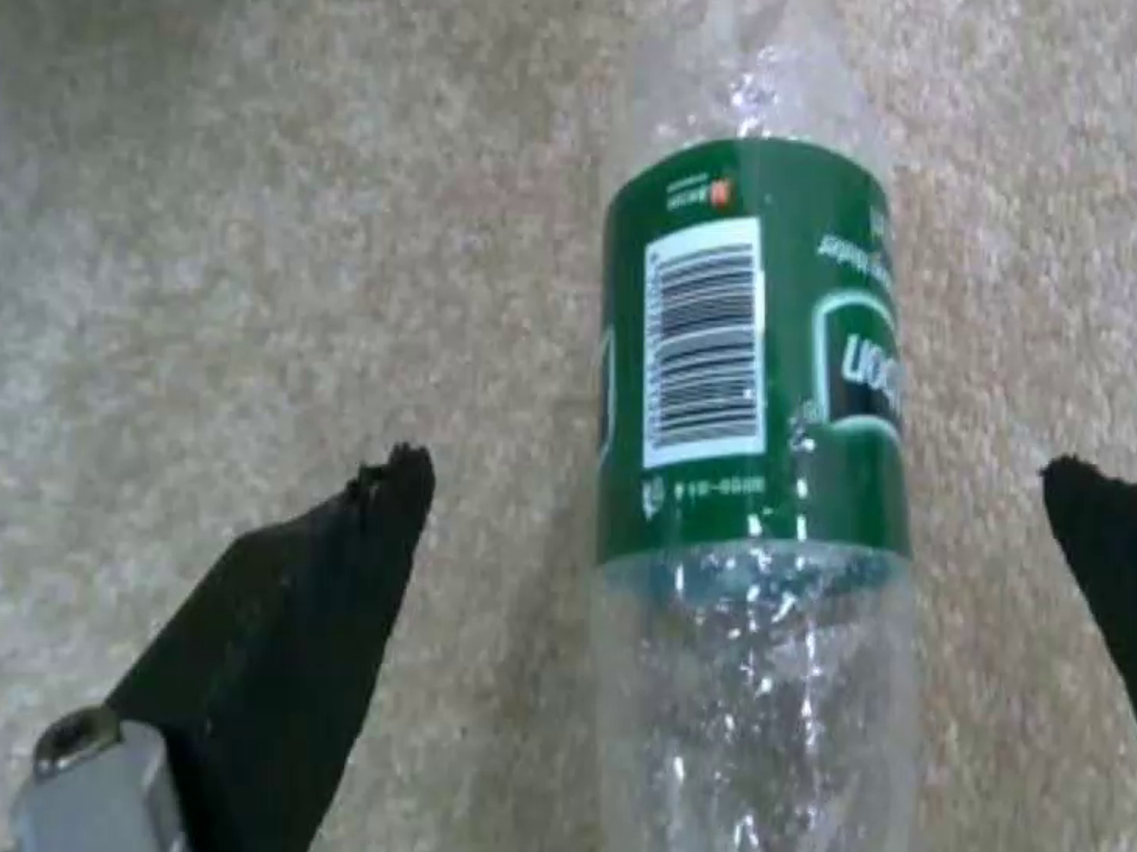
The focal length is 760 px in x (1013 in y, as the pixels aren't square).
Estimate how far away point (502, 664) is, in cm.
17.9
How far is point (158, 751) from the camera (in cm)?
6.8
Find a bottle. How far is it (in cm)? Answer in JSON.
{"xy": [756, 665], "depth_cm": 12.9}
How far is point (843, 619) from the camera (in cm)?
12.9
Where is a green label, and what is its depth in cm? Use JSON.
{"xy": [751, 373], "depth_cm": 12.9}
